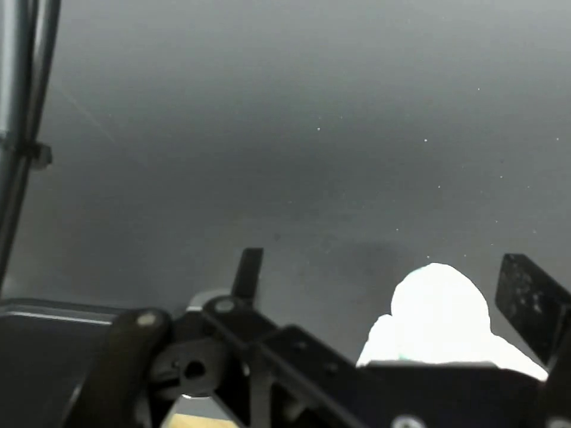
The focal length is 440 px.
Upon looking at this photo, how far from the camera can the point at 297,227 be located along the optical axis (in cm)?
54.1

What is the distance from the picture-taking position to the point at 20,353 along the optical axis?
23.14 inches

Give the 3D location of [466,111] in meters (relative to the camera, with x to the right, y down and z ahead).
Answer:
(0.197, -0.112, 0.469)

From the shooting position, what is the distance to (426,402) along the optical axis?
8.3 centimetres

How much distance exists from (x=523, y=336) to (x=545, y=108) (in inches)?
16.22

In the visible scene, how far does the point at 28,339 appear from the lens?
598 millimetres

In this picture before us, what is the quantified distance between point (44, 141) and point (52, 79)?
74 mm

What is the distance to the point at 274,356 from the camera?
8.9 centimetres

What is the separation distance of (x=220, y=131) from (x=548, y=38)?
35.6 cm

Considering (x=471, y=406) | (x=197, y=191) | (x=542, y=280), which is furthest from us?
(x=197, y=191)

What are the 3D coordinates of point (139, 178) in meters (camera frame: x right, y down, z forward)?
(-0.174, -0.042, 0.529)

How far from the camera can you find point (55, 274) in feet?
1.957

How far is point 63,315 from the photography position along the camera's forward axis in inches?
24.00

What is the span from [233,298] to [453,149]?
43.1 centimetres

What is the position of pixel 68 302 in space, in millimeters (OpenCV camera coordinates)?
(-299, 123, 614)

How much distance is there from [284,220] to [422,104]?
0.685 feet

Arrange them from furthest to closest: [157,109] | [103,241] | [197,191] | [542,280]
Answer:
[103,241] > [197,191] > [157,109] > [542,280]

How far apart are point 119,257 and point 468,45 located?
484 millimetres

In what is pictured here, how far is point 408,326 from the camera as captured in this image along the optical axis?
1.195 ft

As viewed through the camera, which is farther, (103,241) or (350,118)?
(103,241)

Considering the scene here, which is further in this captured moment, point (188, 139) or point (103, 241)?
point (103, 241)

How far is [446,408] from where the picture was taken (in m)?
0.082

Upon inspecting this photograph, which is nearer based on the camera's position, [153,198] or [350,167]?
[350,167]
